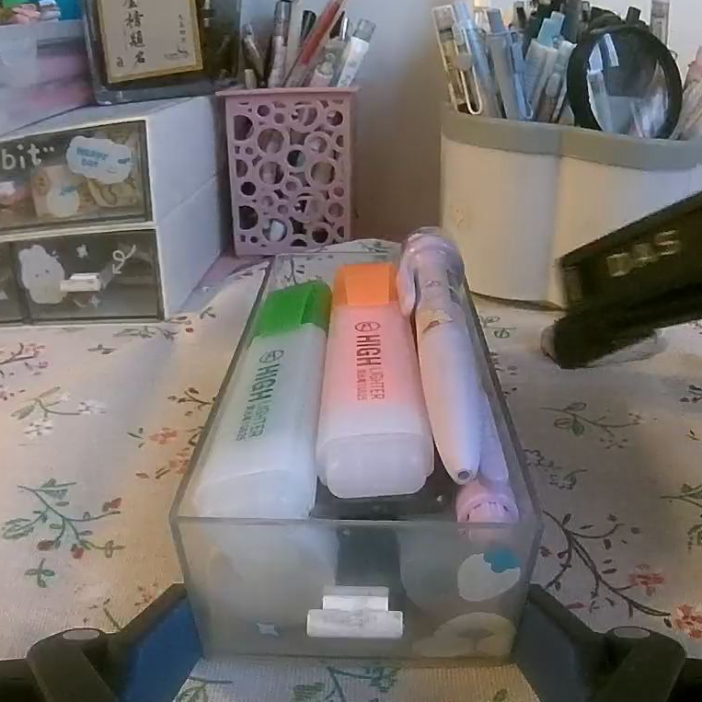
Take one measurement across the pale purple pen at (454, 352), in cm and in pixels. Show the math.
Actual span: about 1.4 cm
Edges: (418, 358), (475, 350)
Apparent span = sqrt((475 - 418)^2 + (358 - 350)^2) = 58 px
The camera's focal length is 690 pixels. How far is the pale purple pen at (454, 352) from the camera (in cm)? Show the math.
Distance = focal length * actual span / apparent span = 690 * 1.4 / 58 = 16.7 cm
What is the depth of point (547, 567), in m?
0.177
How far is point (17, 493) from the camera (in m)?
0.196
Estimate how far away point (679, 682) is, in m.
0.081
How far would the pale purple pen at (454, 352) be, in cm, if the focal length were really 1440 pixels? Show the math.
Distance = focal length * actual span / apparent span = 1440 * 1.4 / 58 = 34.8 cm
